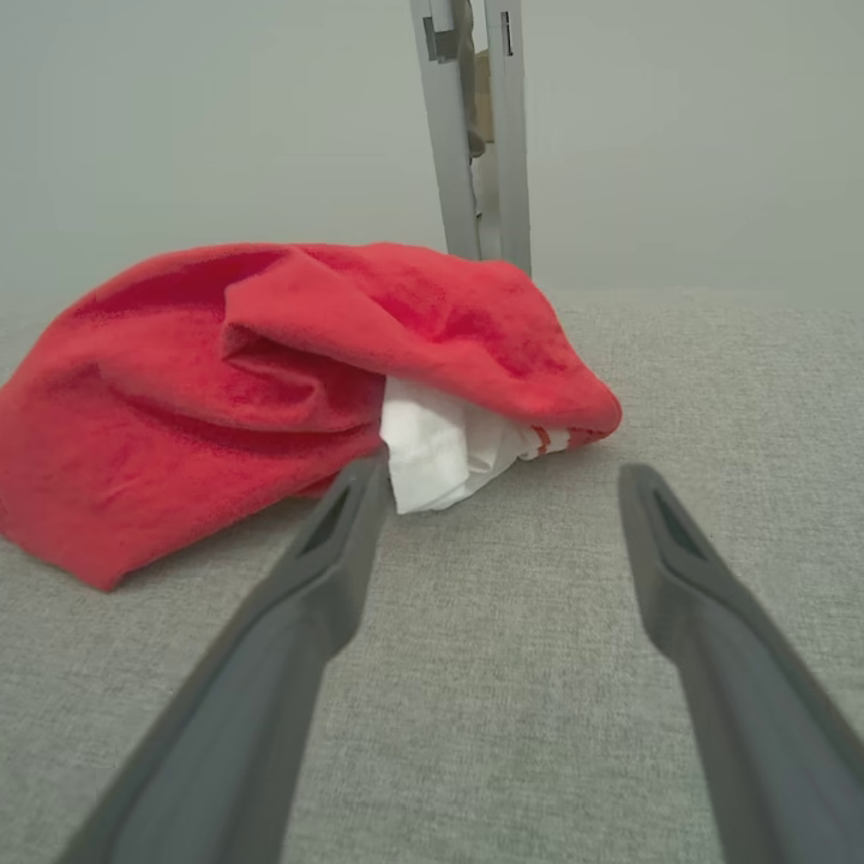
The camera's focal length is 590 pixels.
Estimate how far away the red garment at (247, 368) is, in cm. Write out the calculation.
Physical size ≈ 8.3 cm
Edges: (210, 248), (286, 495)
Size in pixels = √((286 - 210)² + (495 - 248)²) = 258 px
Distance from the camera = focal length · physical size / size in pixels = 590 · 8.3 / 258 = 19.0 cm
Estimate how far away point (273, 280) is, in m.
0.178
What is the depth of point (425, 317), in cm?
19.2
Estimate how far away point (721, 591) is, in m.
0.077
